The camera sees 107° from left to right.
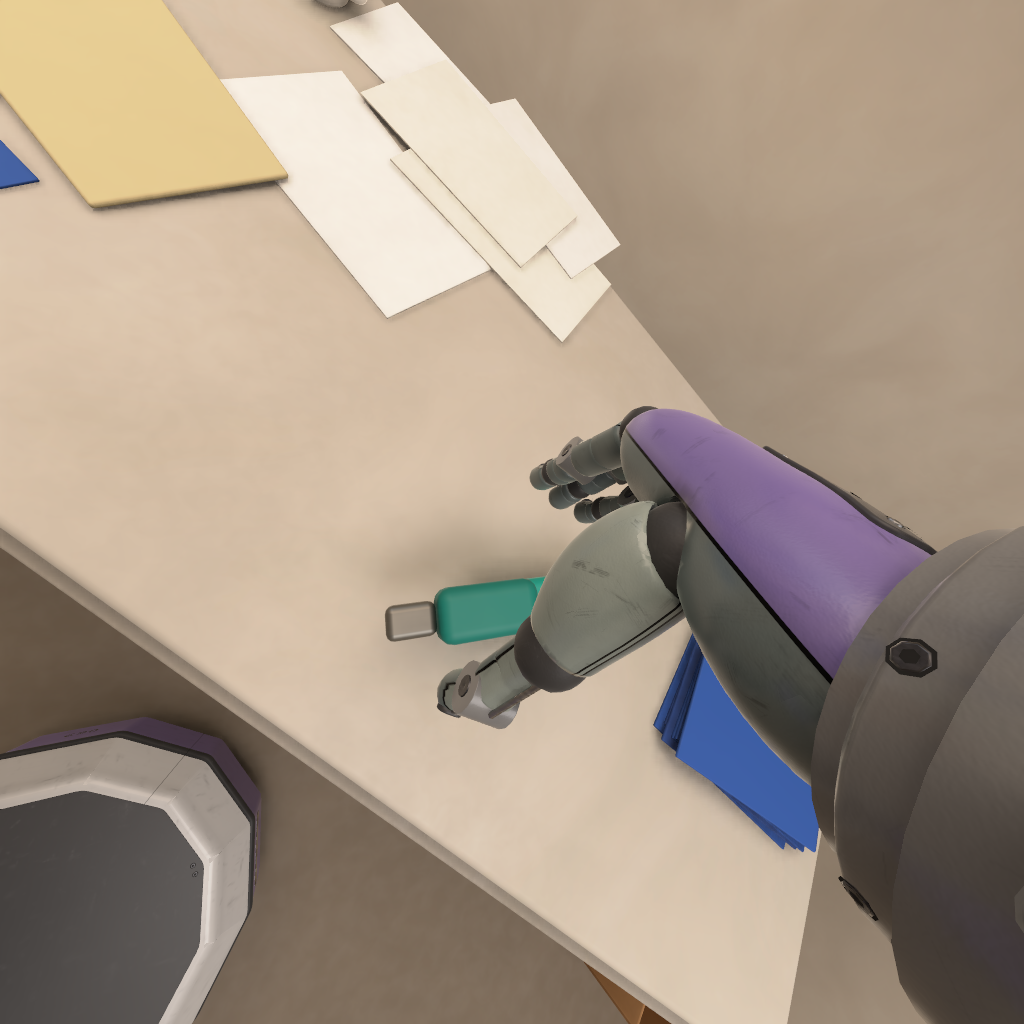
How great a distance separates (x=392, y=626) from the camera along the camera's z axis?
365 millimetres

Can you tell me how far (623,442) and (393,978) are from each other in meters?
1.53

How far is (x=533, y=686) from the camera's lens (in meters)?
0.10

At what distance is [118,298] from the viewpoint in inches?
15.55

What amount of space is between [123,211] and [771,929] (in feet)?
4.35

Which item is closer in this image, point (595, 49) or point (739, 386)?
point (595, 49)

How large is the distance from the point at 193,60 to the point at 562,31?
877mm

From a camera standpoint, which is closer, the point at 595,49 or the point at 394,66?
the point at 394,66

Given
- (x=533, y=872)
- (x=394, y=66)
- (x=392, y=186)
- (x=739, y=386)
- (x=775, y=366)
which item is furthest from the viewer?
(x=739, y=386)

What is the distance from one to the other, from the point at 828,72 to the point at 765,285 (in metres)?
0.38

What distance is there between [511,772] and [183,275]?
2.318ft

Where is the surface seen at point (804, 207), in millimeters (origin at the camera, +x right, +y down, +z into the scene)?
(673, -701, 862)

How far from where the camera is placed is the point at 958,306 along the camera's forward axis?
83.3cm

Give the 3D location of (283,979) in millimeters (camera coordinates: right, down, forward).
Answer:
(-536, 1096, 878)

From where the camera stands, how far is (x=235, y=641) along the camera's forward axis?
379mm

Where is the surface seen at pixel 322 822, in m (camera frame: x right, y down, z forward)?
(-0.491, 0.805, 0.970)

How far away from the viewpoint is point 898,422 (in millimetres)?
1045

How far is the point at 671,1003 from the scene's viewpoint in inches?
19.82

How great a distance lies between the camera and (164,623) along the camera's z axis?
358 millimetres

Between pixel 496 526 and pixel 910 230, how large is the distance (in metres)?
1.10

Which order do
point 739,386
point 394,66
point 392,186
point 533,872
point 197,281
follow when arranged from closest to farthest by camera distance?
1. point 197,281
2. point 533,872
3. point 392,186
4. point 394,66
5. point 739,386

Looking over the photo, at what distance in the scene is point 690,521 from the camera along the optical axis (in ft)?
0.24
